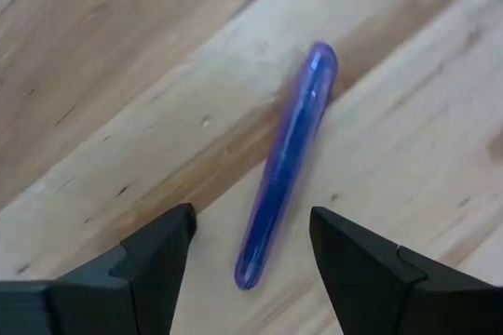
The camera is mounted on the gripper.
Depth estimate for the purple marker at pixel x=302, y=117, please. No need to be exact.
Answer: 8 centimeters.
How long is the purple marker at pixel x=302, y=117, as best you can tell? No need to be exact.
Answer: 8 centimeters.
